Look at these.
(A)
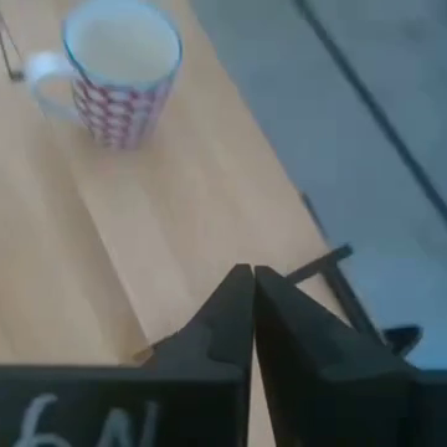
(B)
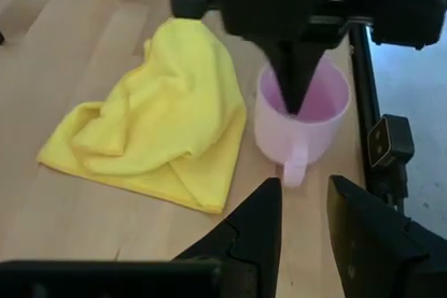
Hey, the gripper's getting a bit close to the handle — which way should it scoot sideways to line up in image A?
Left

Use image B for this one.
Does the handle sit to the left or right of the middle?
Right

